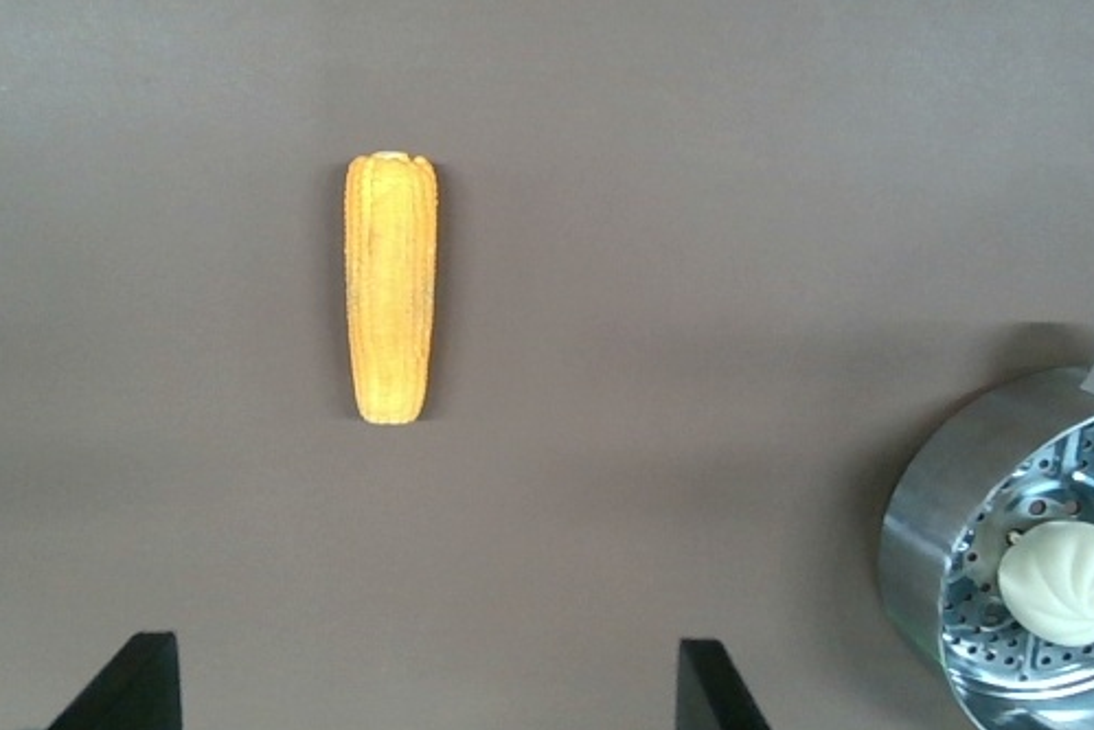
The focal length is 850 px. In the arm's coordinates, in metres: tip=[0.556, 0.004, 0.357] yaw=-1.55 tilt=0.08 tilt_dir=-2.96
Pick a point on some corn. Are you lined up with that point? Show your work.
Corn: pixel (391, 187)
Going straight down, the gripper lands at: (460, 331)
Error right in the image: about -0.035 m
Error up in the image: about 0.088 m
Image right, in the arm's axes = (cos(yaw), sin(yaw)) = (cos(-1.55), sin(-1.55)) = (0.021, -1.000)
Image up, in the arm's axes = (-sin(yaw), cos(yaw)) = (1.000, 0.021)
Move = error right * image right + error up * image up = -0.035 * (0.021, -1.000) + 0.088 * (1.000, 0.021) = (0.087, 0.037) m
Goal = tip + move = (0.556, 0.004) + (0.087, 0.037) = (0.643, 0.041) m
Distance to move = sqrt(0.087^2 + 0.037^2) = 0.095 m
Lined up (within 0.02 m)? 0.095 >= 0.02, so no
